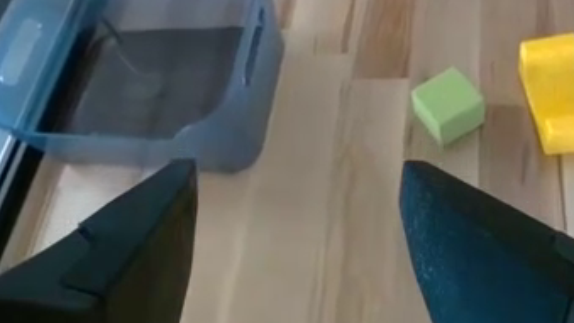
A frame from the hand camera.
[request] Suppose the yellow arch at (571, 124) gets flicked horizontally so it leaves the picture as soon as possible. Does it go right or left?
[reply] right
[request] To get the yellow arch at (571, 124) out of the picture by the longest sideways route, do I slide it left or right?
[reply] left
